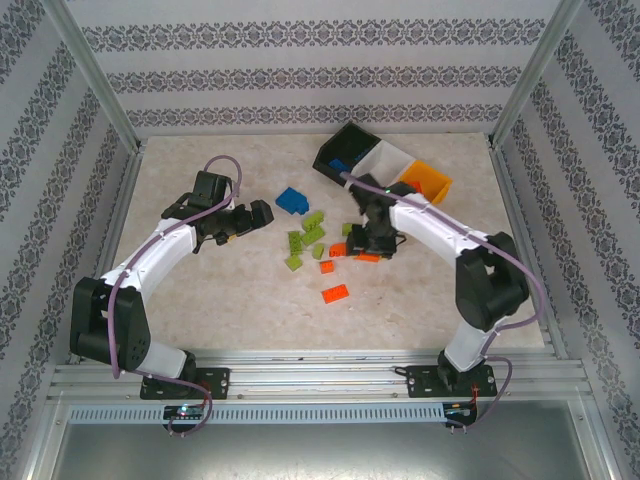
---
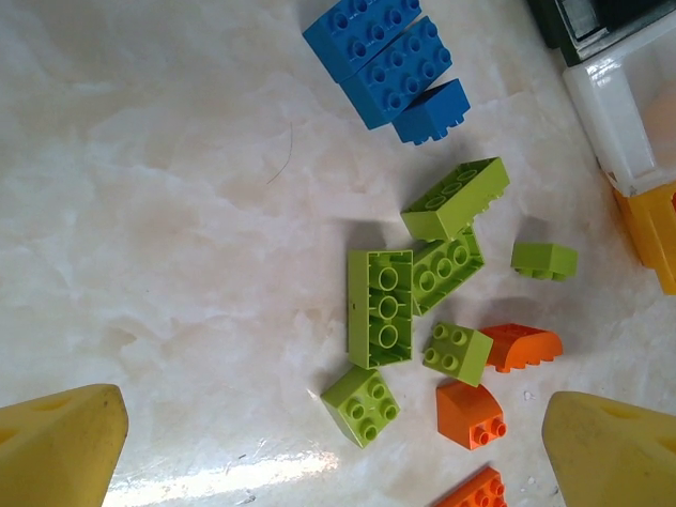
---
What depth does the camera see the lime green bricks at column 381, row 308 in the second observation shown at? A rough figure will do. 24 centimeters or so.
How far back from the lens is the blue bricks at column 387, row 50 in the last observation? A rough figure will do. That's 23 centimeters.
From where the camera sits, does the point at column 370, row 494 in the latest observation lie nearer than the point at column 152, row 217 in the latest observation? No.
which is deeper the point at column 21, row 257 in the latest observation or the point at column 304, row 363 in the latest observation The farther one is the point at column 304, row 363 in the latest observation.
